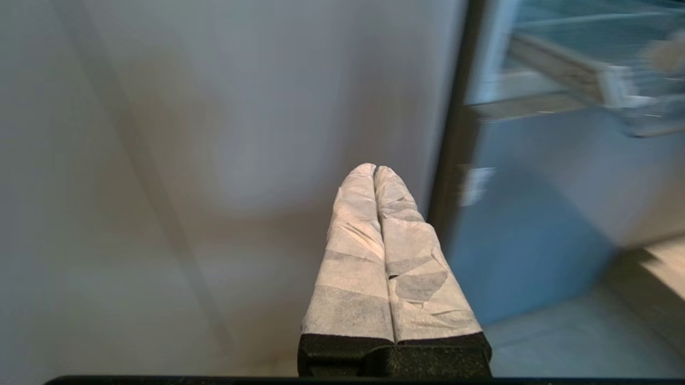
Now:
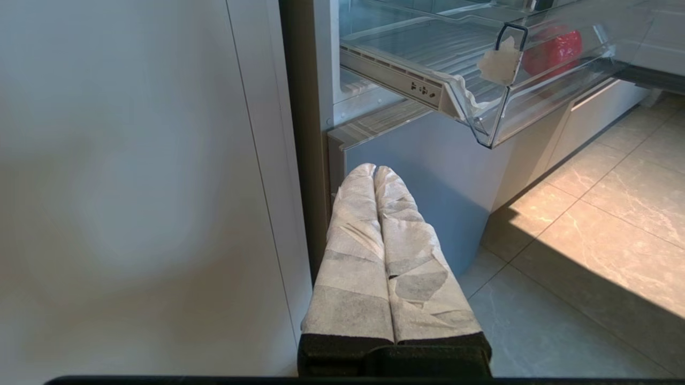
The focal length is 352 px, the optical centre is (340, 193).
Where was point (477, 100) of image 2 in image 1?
[634, 95]
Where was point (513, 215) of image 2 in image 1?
[649, 259]
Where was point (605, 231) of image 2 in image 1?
out of view
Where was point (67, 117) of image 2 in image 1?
[297, 52]
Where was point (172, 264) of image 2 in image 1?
[322, 186]
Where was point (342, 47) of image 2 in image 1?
[507, 34]
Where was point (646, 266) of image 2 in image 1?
out of view
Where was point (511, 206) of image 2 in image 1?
[649, 249]
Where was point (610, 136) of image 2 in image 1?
out of view
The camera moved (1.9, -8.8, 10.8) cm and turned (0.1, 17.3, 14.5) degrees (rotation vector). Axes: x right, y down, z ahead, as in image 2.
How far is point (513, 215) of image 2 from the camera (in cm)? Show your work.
In image 1: (649, 259)
Lens distortion: small
Without the rotation = (649, 259) rotated by (-0.1, -17.3, -14.5) degrees = (502, 194)
Parallax in y = 194 − 215 = -21 px
Pixels from centre = 194 − 193 = 1 px
Depth = (focal length × move down − pixels from centre × move ahead) ÷ parallax = (352 × (-8.8) − 1 × 10.8) ÷ (-21) = (-3097.6 − 10.8) ÷ (-21) = -3108.4 ÷ (-21) = 148.0 cm
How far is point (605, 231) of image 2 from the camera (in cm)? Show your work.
In image 1: out of view, so can't triangulate
Estimated depth ≈ 143.5 cm
